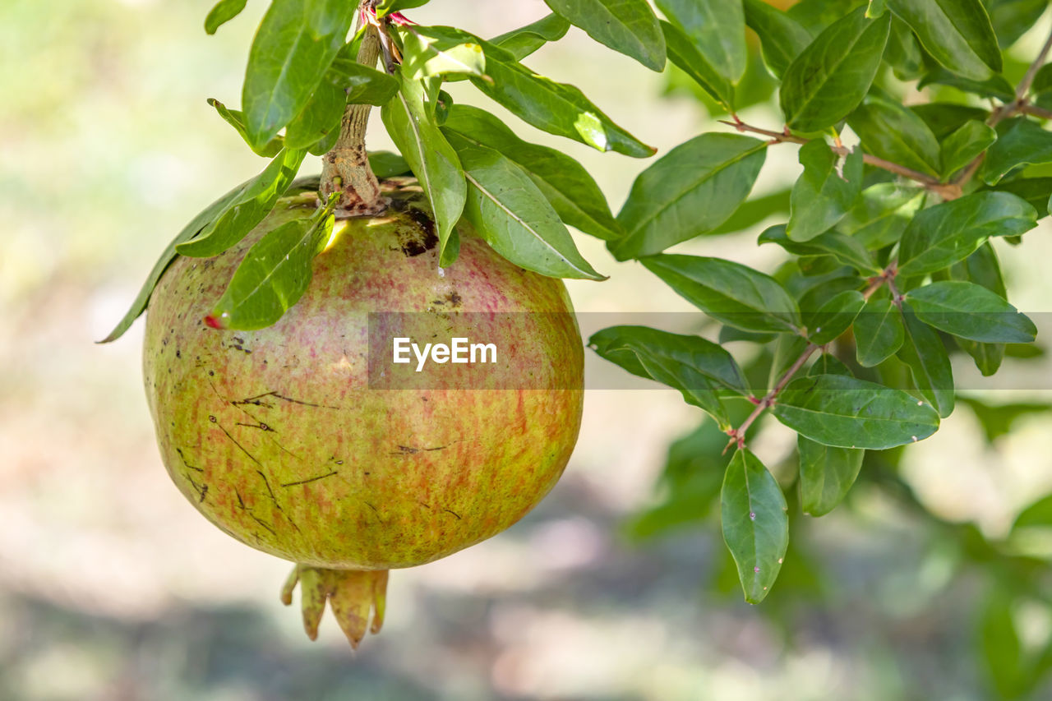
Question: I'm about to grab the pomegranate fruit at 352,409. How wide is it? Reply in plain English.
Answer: To fit around the pomegranate fruit at 352,409, the fingers should spread 0.09 m.

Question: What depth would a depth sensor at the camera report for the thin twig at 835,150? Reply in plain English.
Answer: The depth of the thin twig at 835,150 is 0.35 m.

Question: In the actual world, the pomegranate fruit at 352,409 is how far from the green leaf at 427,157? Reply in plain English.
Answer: The distance separating the pomegranate fruit at 352,409 and the green leaf at 427,157 is roughly 0.05 m.

